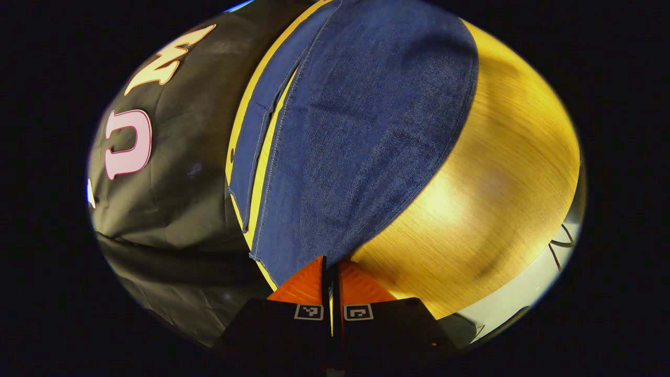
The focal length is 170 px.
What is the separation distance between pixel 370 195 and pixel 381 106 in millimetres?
69

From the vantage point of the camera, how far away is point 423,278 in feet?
0.267

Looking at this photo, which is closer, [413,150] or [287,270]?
[413,150]

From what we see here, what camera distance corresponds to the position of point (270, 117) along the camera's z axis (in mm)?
235

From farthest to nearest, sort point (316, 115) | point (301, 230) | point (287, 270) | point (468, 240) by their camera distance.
point (287, 270) > point (301, 230) > point (316, 115) > point (468, 240)

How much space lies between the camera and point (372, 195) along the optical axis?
10.6 centimetres

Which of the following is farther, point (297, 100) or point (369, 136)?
point (297, 100)

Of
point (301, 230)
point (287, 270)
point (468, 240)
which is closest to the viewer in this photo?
point (468, 240)

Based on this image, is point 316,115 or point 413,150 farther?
point 316,115

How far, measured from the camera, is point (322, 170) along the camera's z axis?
13.8cm

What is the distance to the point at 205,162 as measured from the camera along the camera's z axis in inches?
20.80

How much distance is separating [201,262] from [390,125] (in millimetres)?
859

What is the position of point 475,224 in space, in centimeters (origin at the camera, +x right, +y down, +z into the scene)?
(7.2, 1.9, 6.1)

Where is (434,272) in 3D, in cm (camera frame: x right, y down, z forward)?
(6.0, 5.5, 7.7)

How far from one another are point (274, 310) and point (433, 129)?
0.429 ft

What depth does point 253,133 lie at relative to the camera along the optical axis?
11.42 inches

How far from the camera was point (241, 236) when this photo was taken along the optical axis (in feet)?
2.732

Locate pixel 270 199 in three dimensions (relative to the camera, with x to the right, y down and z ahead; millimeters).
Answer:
(-90, 12, 223)

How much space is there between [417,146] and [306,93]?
136 millimetres

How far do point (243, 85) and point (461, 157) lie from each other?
689 millimetres

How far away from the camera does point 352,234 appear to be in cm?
12.0

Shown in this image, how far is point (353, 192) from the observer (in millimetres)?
117

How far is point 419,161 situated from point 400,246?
60 mm
